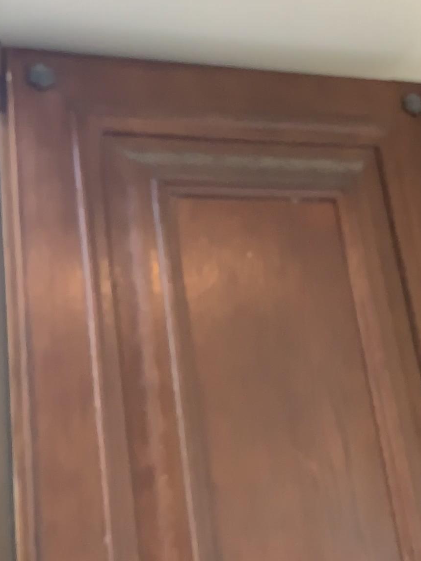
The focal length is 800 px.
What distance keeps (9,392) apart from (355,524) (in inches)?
29.7

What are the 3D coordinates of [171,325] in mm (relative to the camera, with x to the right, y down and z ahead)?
(-80, 94, 1650)

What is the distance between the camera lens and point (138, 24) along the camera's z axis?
1.89 metres

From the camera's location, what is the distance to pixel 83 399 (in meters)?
1.55

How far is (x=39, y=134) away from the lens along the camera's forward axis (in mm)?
1739

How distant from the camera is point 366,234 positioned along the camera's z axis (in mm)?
1928

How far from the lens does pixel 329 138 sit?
2.00m

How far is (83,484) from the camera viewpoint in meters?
1.49

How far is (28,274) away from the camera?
5.34ft

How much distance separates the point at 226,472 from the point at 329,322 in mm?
428

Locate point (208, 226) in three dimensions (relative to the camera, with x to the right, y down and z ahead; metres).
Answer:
(0.00, -0.12, 1.78)

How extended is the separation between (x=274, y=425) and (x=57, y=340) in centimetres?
48

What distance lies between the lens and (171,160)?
71.6 inches

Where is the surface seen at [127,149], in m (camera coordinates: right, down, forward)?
(-0.19, -0.29, 1.80)

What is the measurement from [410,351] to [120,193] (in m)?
0.75

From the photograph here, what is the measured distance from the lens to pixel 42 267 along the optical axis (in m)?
1.63
